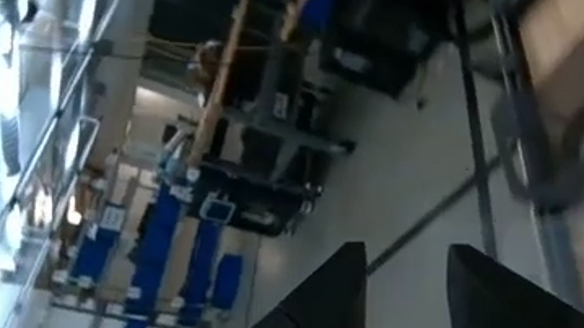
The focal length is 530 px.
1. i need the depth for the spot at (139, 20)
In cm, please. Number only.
492.3
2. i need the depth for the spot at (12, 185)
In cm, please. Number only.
508.2
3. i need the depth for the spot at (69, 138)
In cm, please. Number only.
510.5
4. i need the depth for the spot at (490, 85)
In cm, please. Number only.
228.0
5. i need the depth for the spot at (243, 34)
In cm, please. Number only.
402.9
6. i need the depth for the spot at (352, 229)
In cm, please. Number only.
329.9
